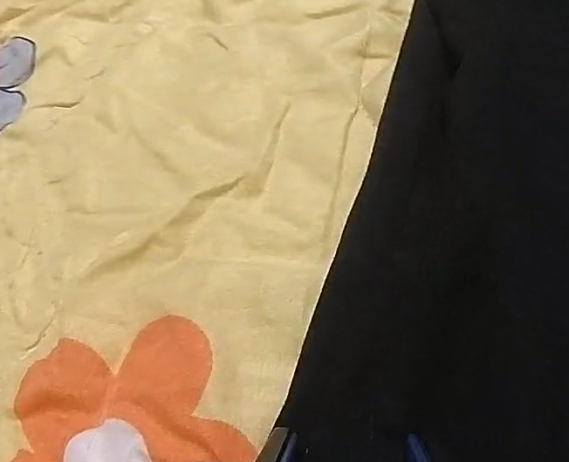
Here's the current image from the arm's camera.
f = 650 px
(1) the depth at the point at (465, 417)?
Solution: 146 mm.
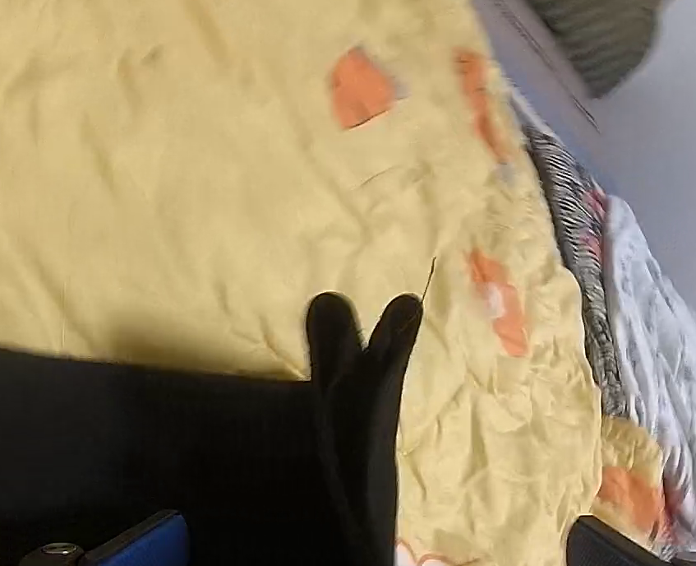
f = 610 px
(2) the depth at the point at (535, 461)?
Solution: 337 mm.
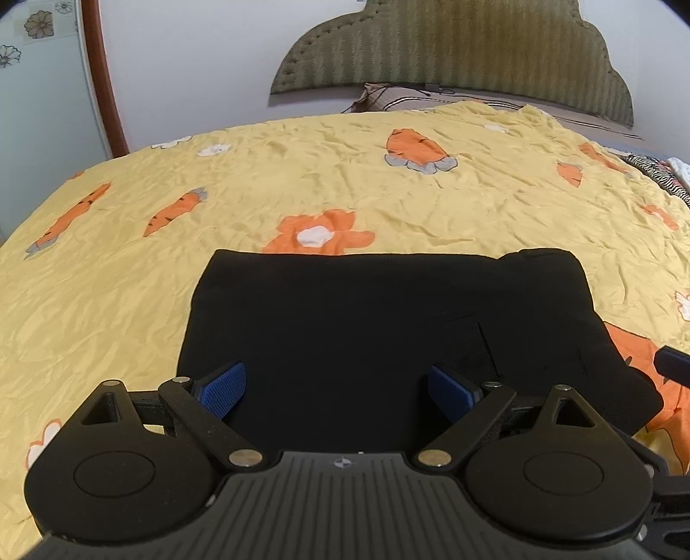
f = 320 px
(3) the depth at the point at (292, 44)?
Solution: 991 mm.
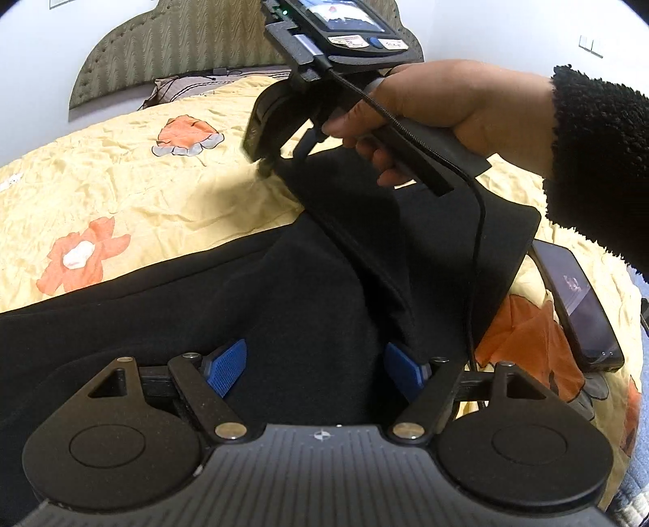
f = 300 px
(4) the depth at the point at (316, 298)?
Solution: 173 mm.
